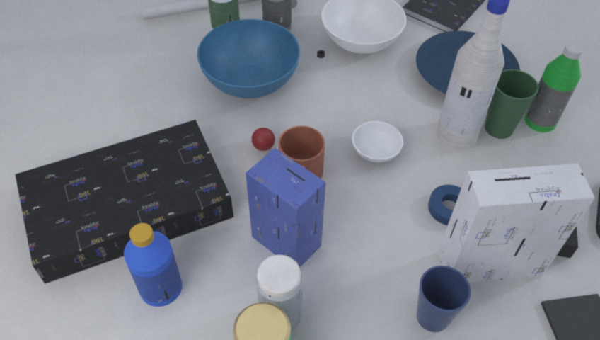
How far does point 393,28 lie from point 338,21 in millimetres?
120

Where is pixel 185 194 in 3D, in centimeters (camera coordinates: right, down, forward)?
(-18.4, 3.9, 96.5)

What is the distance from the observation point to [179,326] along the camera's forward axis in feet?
2.914

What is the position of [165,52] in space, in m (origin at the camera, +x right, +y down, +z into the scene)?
(-0.282, -0.247, 1.264)

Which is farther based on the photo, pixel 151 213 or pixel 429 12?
pixel 429 12

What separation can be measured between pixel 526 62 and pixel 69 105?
36.36 inches

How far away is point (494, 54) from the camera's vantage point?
94.4 cm

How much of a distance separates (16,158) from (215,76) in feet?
1.292

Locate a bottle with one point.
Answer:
[473,81]

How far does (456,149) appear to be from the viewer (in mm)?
1103

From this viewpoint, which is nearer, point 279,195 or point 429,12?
point 279,195

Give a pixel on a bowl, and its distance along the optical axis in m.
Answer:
(364, 23), 1.317 m

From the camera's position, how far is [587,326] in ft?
2.908

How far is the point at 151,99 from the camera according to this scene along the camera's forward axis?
3.862 ft

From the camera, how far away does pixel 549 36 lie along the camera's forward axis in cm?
130.7

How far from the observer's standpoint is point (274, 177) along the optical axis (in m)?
0.846

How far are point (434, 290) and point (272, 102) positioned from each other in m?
0.490

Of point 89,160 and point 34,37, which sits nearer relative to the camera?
point 89,160

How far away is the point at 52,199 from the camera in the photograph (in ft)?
3.137
